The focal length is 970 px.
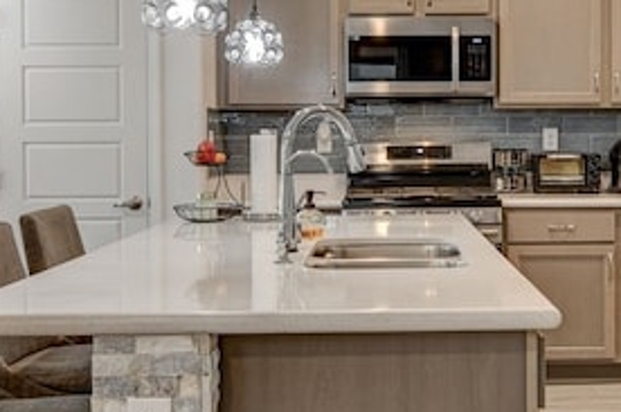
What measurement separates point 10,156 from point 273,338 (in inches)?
136

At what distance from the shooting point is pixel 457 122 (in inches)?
212

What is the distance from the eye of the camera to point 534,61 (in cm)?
508

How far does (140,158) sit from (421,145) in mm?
1519

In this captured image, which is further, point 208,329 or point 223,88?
point 223,88

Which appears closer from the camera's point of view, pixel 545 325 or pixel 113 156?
pixel 545 325

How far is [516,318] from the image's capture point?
1.71 m

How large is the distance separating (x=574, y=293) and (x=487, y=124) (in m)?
1.13

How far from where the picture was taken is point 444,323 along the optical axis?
1.74 metres

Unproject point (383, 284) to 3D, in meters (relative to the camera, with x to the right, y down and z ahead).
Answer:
(0.16, 0.17, 2.06)

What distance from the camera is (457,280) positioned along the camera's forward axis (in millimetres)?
2082

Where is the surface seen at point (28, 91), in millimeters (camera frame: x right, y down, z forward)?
(-1394, -579, 4992)

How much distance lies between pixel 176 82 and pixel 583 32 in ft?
7.09

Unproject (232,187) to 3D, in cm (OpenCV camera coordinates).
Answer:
(-42, -10, 541)

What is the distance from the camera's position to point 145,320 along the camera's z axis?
1.76m

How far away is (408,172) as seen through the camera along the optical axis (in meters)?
5.30

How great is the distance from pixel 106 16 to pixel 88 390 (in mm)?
2778

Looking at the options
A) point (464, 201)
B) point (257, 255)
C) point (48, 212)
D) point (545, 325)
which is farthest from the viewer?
point (464, 201)

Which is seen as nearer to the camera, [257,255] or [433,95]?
[257,255]

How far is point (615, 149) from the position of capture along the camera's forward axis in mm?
5311

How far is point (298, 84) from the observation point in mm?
5174

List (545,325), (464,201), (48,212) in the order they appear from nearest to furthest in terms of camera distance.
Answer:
(545,325)
(48,212)
(464,201)

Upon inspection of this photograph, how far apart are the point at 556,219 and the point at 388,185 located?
3.11 ft
